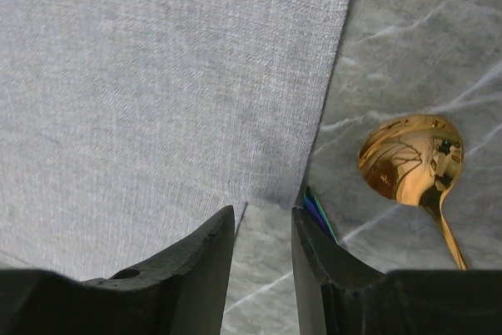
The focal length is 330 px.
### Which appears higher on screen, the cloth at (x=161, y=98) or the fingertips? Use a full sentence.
In the photo, the cloth at (x=161, y=98) appears higher than the fingertips.

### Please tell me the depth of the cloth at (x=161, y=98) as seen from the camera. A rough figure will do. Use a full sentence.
From where the picture was taken, the cloth at (x=161, y=98) is about 16 cm away.

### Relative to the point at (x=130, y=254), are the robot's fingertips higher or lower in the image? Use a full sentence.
In the image, the robot's fingertips appear higher than the point at (x=130, y=254).

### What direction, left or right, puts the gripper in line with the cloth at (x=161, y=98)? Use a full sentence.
For alignment with the cloth at (x=161, y=98), the direction of travel is left.

